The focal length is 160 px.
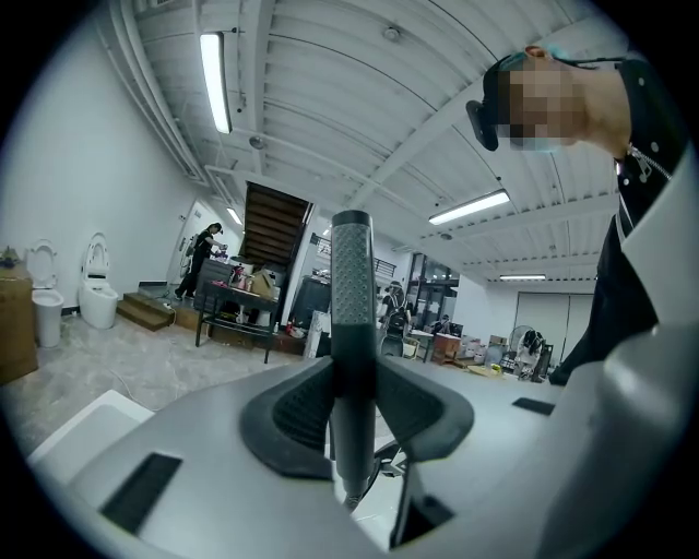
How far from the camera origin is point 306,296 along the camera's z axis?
276.3 centimetres

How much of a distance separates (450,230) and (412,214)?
2.802 ft

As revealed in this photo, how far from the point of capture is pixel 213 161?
1.96m

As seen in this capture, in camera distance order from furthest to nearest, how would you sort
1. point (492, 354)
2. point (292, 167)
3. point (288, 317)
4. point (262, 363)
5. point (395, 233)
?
point (492, 354) → point (395, 233) → point (288, 317) → point (292, 167) → point (262, 363)

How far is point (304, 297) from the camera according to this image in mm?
2751

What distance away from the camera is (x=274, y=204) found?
2948 mm

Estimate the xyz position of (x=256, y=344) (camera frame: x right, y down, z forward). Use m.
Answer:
(-1.434, 1.005, 2.221)

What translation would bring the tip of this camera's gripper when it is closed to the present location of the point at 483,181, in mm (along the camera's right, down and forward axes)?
(1610, -1236, 1388)

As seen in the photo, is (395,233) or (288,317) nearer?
(288,317)

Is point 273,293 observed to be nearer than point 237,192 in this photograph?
Yes

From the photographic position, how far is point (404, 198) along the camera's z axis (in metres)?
2.37

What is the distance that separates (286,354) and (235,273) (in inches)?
58.72

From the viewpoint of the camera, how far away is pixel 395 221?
10.187 feet

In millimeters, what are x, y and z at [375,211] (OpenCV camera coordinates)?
(480, -1294, 2987)

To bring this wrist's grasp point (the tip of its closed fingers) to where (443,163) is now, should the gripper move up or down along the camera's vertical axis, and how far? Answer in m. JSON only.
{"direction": "up", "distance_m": 1.378}

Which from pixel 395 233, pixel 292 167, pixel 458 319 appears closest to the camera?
pixel 292 167

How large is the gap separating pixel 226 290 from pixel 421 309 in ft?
19.88

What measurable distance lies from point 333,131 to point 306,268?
2.83 meters

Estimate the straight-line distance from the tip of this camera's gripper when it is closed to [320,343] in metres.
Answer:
2.25

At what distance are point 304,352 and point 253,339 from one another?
2.663ft

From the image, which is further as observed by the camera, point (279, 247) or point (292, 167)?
point (279, 247)

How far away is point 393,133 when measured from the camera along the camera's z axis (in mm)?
1349

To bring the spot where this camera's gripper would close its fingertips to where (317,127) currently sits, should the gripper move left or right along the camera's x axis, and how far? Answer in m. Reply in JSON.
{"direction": "left", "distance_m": 0.376}

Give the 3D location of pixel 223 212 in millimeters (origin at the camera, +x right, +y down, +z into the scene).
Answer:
(-3536, -1865, 3747)

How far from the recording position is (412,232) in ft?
10.94

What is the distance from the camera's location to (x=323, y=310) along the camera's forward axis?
285.0 centimetres

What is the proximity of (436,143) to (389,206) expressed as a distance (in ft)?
4.74
